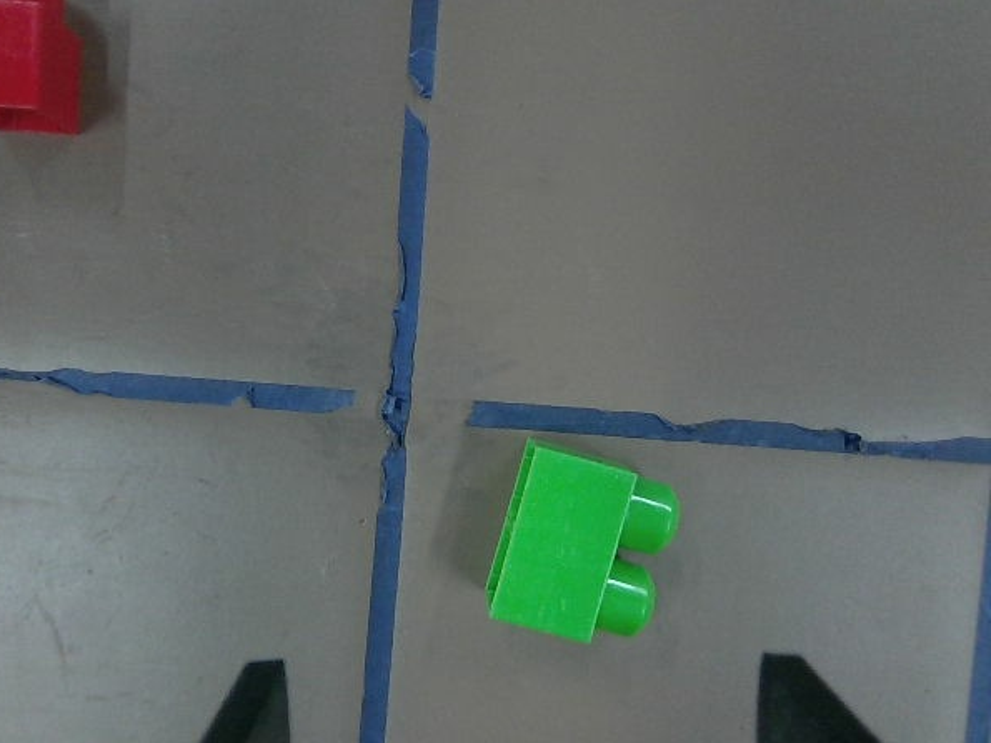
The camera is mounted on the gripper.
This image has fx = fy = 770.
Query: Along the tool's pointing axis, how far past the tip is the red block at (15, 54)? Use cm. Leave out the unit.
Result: 12.3
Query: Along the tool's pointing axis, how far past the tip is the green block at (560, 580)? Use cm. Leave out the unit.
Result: 11.0
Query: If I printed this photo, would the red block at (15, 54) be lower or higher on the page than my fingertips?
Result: higher
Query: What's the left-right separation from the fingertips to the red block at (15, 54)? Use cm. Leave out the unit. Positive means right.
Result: -16.8
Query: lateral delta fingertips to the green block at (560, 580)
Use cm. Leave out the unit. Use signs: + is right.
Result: 2.2
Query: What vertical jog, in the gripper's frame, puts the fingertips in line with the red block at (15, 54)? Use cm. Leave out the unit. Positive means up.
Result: 16.7
